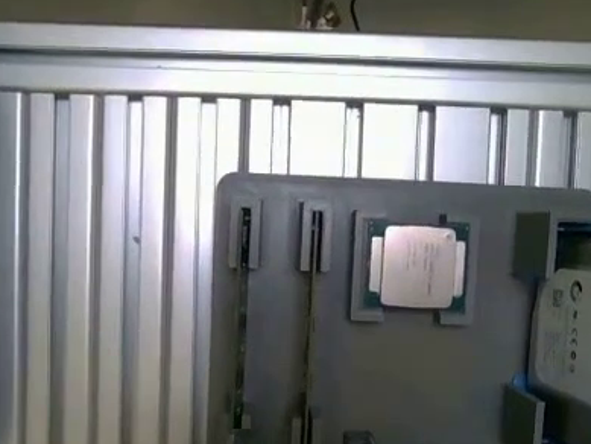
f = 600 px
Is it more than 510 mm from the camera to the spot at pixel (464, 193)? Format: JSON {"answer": false}
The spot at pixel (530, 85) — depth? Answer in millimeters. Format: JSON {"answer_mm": 343}
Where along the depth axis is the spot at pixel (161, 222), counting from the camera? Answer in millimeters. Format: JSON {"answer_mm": 327}
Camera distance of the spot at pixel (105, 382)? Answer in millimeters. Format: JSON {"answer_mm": 321}
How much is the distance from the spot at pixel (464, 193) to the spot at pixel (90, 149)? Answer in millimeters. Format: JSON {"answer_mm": 204}
